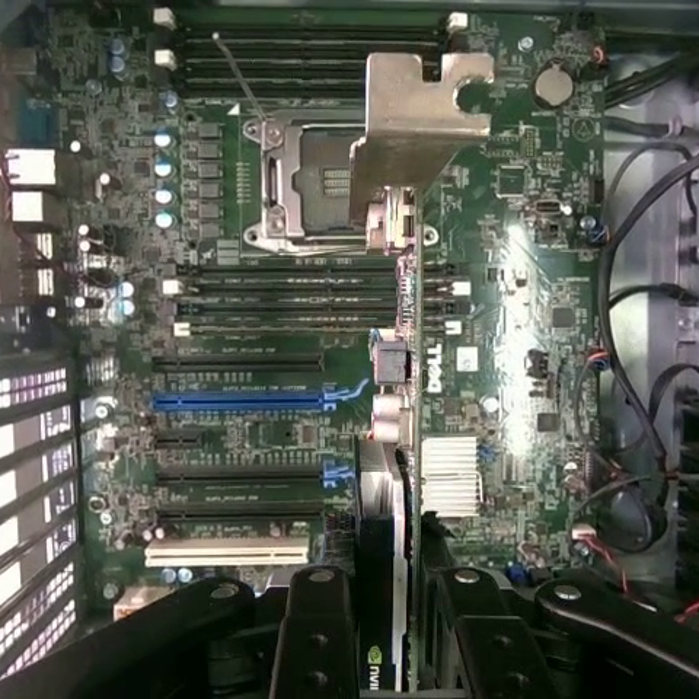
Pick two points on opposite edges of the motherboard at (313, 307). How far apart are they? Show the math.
Physical size: about 28.2 cm
Edges: (72, 309), (594, 305)
Size in pixels = sqrt((594 - 72)^2 + (309 - 305)^2) = 522 px
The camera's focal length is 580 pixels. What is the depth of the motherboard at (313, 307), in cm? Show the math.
Distance = focal length * physical size / size in pixels = 580 * 28.2 / 522 = 31.3 cm
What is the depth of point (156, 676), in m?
0.084
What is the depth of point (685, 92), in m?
0.326
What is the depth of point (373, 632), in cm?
12.3
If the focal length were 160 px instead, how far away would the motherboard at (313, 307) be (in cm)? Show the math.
Distance = focal length * physical size / size in pixels = 160 * 28.2 / 522 = 8.6 cm
